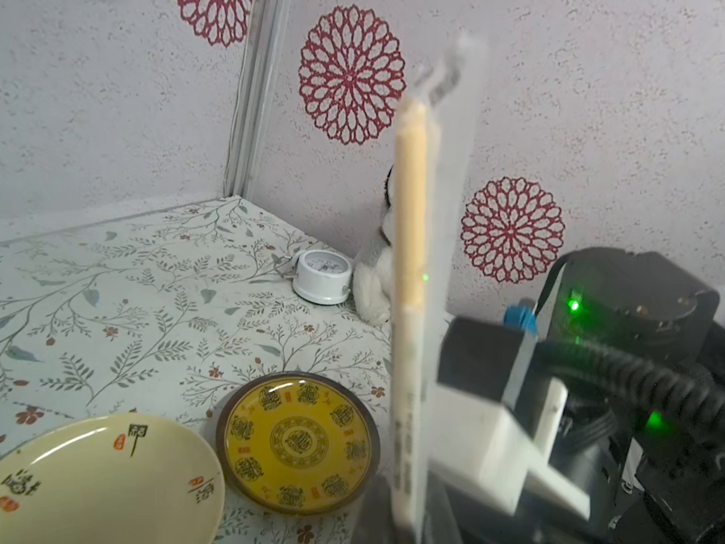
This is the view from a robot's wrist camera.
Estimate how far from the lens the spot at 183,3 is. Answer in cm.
Close to 61.9 cm.
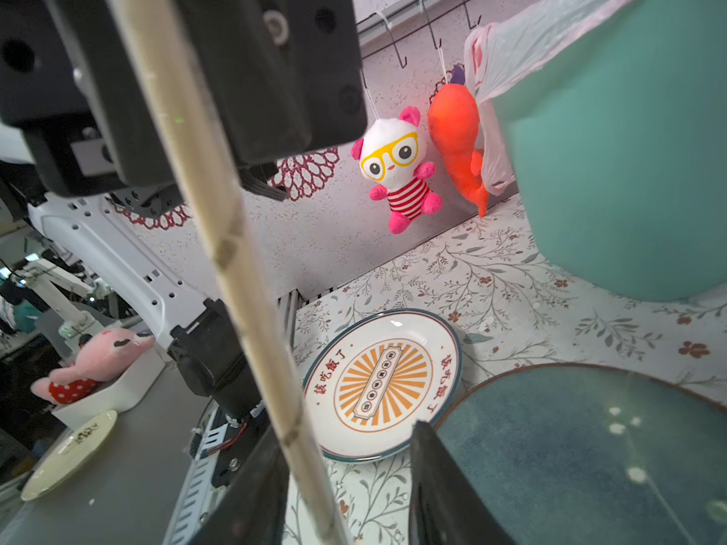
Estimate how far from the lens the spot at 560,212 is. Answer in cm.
Close to 32.9 cm.
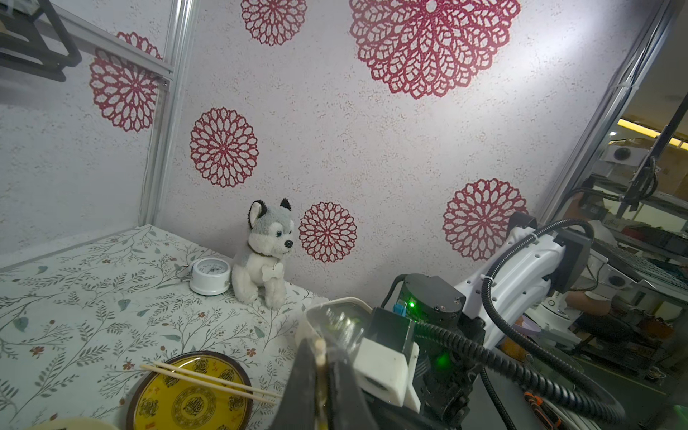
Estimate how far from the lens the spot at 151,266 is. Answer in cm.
Close to 55.3 cm.
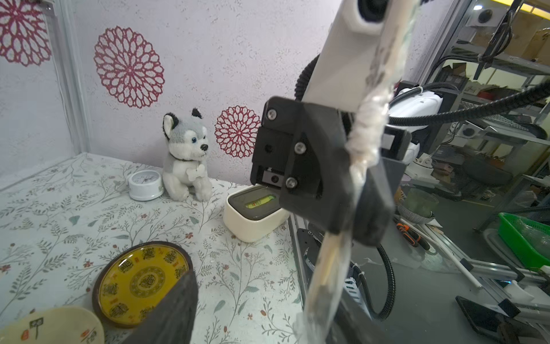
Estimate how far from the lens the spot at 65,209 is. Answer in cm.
Close to 44.2 cm.
